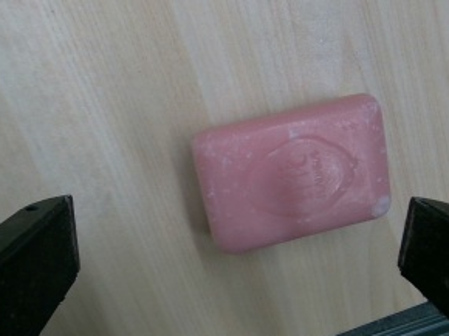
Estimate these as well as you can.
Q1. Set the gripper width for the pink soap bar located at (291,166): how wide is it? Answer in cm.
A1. I'd put it at 5.0 centimeters.

